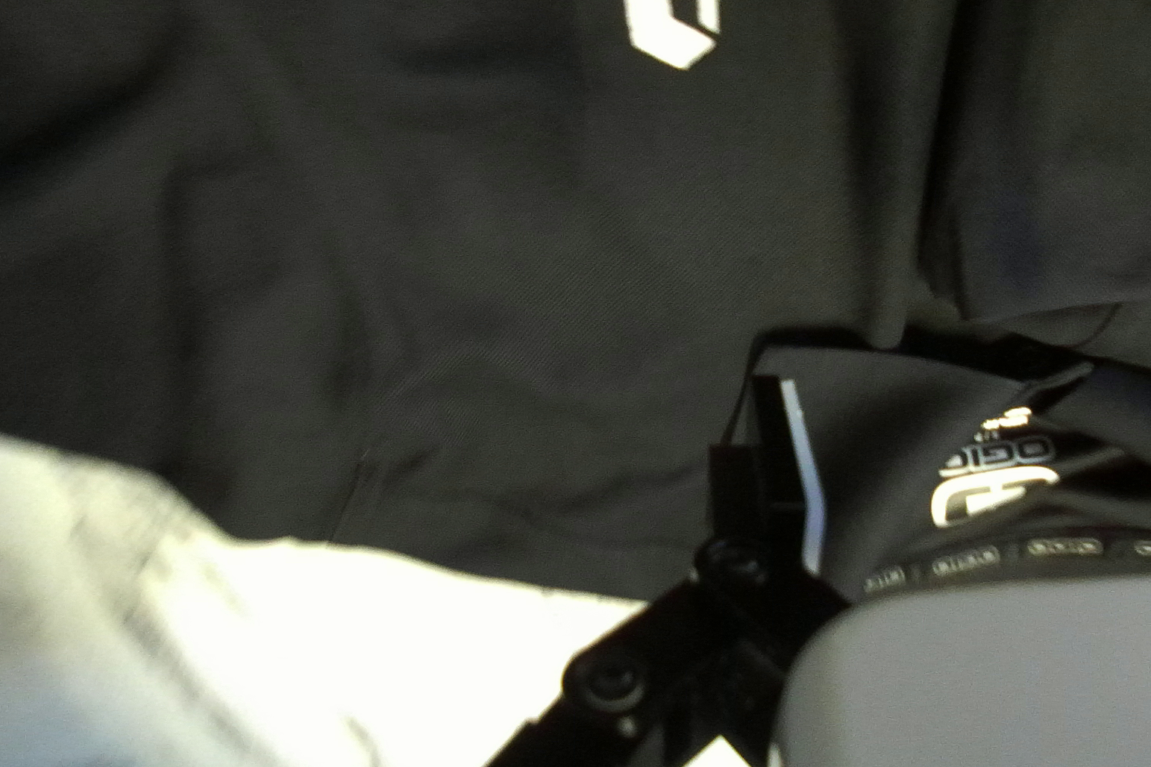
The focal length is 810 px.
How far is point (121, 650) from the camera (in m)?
0.30
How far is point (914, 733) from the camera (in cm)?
6.5
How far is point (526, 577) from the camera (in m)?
0.27
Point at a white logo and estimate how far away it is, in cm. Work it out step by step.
Location: (669, 39)
Opposite edges: (629, 31), (718, 31)
Size in pixels = 718 - 629 = 89 px
Actual size ≈ 2.0 cm
Distance = focal length × actual size / size in pixels = 810 × 2.0 / 89 = 18.2 cm
